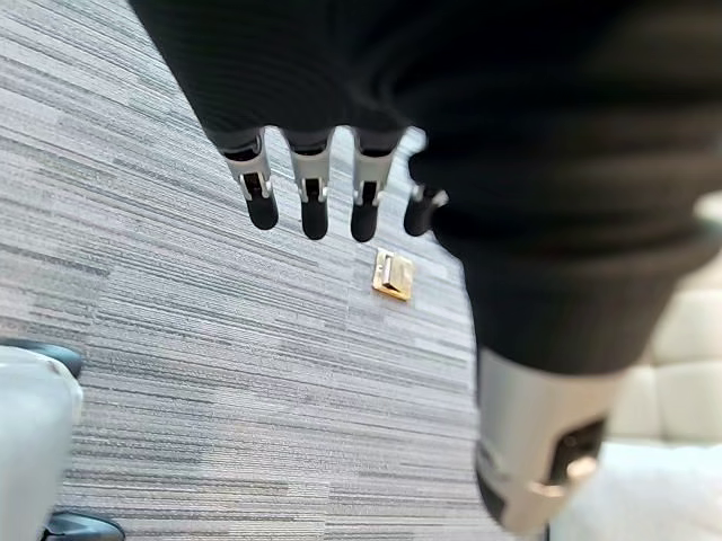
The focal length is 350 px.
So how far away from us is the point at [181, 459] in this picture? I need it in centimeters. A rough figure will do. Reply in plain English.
55 cm, roughly.
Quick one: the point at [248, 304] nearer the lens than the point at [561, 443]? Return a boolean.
False
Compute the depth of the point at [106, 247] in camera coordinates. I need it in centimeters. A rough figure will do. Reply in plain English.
Close to 57 cm.
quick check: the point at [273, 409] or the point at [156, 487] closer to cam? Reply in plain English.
Closer: the point at [156, 487]
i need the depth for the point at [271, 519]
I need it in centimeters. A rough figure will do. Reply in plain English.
That's 60 cm.
